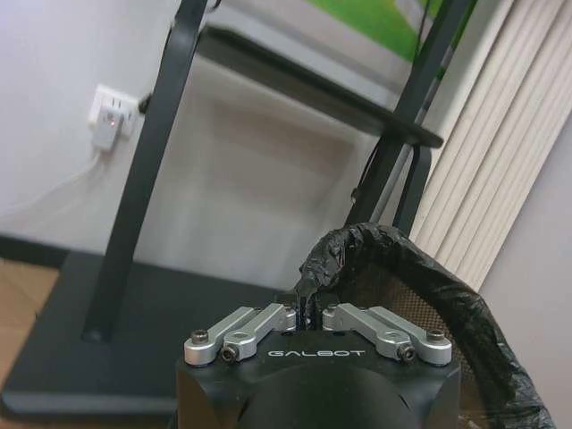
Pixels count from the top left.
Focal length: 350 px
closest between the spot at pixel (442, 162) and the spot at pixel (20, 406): spot at pixel (20, 406)
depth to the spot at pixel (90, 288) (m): 0.656
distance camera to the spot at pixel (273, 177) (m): 0.905
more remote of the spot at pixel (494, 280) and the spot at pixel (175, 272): spot at pixel (494, 280)
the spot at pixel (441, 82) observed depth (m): 0.911
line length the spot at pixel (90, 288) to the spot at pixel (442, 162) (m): 0.832
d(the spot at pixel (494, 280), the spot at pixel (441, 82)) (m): 0.593
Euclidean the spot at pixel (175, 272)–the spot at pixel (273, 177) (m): 0.336
